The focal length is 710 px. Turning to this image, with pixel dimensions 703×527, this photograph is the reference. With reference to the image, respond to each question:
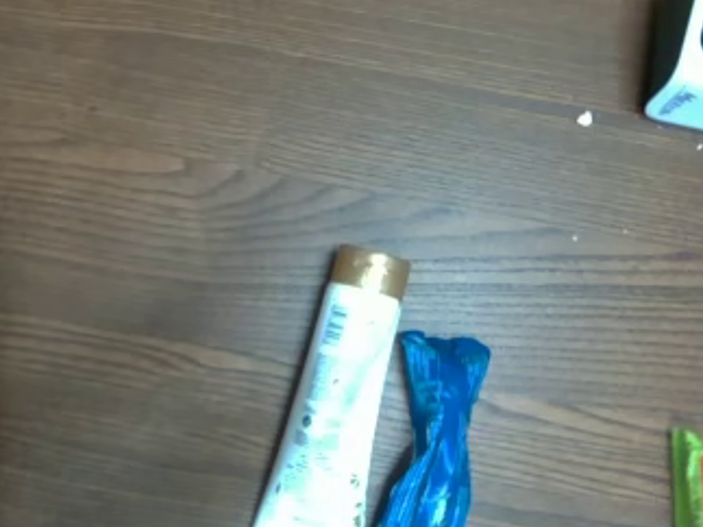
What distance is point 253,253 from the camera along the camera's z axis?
18.93 inches

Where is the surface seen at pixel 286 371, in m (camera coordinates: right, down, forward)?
(-0.044, 0.071, 0.473)

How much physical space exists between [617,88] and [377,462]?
321 mm

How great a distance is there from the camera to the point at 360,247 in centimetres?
48.8

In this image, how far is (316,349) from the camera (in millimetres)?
443

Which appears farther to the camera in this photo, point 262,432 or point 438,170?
point 438,170

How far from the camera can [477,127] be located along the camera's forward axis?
1.665 ft

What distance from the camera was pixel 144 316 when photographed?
469 millimetres

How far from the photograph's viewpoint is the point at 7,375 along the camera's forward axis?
1.496 feet

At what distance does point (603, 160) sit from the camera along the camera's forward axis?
0.513 meters

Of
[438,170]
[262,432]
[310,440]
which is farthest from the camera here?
[438,170]

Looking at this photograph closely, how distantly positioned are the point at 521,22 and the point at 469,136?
0.099m

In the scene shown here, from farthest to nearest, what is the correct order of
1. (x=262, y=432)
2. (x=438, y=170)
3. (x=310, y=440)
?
1. (x=438, y=170)
2. (x=262, y=432)
3. (x=310, y=440)

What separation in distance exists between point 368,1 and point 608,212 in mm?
232

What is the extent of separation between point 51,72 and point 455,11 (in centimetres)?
29.4

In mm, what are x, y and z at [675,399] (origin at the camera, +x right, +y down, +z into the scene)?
(225, 94, 495)

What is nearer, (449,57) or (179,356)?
(179,356)

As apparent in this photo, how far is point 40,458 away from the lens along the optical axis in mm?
451

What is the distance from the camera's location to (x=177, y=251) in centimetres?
47.6

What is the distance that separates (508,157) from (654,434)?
0.216 metres

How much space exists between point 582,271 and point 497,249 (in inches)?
2.46

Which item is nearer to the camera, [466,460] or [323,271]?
[466,460]

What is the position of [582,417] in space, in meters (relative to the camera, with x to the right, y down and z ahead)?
(0.157, 0.104, 0.487)
